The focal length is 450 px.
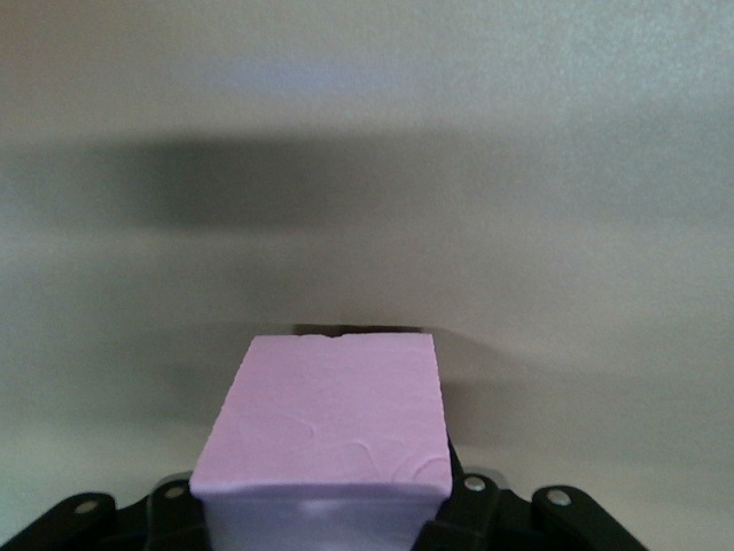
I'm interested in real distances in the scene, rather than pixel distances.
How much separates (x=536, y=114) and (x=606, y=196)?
0.033 metres

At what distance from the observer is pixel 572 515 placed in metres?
0.098

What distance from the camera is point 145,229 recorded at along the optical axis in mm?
161

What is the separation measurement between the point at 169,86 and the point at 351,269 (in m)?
0.083

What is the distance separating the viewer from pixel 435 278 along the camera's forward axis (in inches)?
5.87

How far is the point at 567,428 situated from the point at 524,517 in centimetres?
6.8

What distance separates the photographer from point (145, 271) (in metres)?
0.168

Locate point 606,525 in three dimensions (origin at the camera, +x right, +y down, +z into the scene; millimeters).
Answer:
(51, 54, 95)

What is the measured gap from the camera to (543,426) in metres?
0.165

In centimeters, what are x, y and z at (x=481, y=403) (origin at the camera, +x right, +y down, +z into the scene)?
(4.2, 4.7, 16.6)

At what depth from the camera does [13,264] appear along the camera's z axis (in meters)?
0.174

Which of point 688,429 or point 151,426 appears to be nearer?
point 688,429

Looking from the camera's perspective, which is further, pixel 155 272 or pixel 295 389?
pixel 155 272

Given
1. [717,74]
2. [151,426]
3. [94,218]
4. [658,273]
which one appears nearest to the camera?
[717,74]

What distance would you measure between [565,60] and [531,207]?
0.135 ft

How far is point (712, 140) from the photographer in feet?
0.399

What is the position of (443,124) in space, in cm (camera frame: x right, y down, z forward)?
(2.2, -4.5, 13.2)

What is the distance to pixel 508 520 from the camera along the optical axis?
0.344 feet

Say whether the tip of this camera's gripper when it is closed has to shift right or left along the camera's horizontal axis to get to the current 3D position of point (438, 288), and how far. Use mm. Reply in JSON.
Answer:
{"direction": "right", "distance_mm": 34}

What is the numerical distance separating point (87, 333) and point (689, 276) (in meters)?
0.224

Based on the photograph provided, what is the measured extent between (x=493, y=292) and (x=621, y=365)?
0.168 ft

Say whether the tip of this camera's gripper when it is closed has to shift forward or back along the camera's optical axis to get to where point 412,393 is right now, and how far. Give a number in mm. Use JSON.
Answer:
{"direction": "back", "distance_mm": 35}

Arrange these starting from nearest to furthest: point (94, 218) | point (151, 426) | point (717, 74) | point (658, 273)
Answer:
1. point (717, 74)
2. point (658, 273)
3. point (94, 218)
4. point (151, 426)

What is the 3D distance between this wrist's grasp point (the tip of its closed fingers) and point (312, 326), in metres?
0.043

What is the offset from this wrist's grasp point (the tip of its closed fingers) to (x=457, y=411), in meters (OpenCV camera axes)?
(0.044, -0.009, 0.005)

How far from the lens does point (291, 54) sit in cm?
13.1

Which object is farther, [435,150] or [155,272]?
[155,272]
